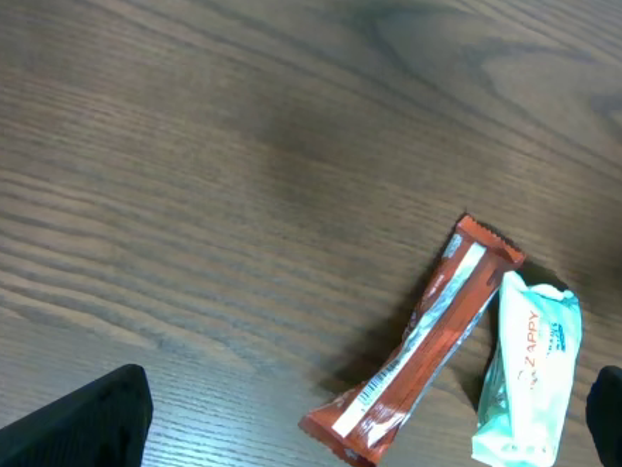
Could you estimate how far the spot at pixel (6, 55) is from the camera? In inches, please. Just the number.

12.1

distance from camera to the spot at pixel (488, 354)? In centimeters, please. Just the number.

30.0

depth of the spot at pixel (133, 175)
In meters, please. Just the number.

0.302

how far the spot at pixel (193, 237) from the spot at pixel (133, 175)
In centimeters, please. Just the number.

5.4

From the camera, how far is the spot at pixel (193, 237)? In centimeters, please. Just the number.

29.9

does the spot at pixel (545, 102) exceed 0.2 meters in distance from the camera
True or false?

true

